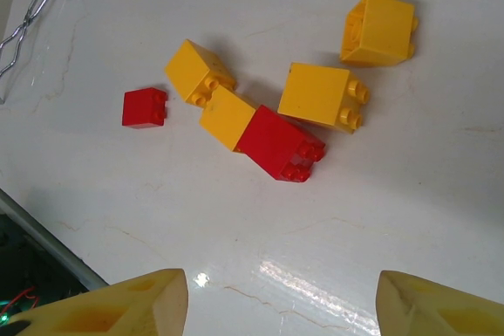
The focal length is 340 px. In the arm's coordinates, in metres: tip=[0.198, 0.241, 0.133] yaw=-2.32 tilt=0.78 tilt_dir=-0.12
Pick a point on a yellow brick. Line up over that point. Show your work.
Yellow brick: pixel (224, 117)
Going straight down, the gripper lands at: (385, 247)
Offset right in the image ≈ -0.095 m
Offset up in the image ≈ 0.082 m
Image right, in the arm's axes = (cos(yaw), sin(yaw)) = (cos(-2.32), sin(-2.32)) = (-0.681, -0.732)
Image up, in the arm's axes = (-sin(yaw), cos(yaw)) = (0.732, -0.681)
Move = offset right × image right + offset up × image up = -0.095 × (-0.681, -0.732) + 0.082 × (0.732, -0.681) = (0.125, 0.014) m
Goal = tip + move = (0.198, 0.241) + (0.125, 0.014) = (0.323, 0.255) m
Length of the move = √(0.125² + 0.014²) = 0.126 m
Lined up already (within 0.02 m)? 0.126 ≥ 0.02, so no
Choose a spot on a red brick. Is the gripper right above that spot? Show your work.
Red brick: pixel (275, 141)
Going straight down, the gripper lands at: (385, 247)
Offset right in the image ≈ -0.056 m
Offset up in the image ≈ 0.061 m
Image right, in the arm's axes = (cos(yaw), sin(yaw)) = (cos(-2.32), sin(-2.32)) = (-0.681, -0.732)
Image up, in the arm's axes = (-sin(yaw), cos(yaw)) = (0.732, -0.681)
Move = offset right × image right + offset up × image up = -0.056 × (-0.681, -0.732) + 0.061 × (0.732, -0.681) = (0.083, -0.001) m
Goal = tip + move = (0.198, 0.241) + (0.083, -0.001) = (0.281, 0.240) m
Length of the move = √(0.083² + (-0.001)²) = 0.083 m
Lined up (within 0.02 m)? 0.083 ≥ 0.02, so no
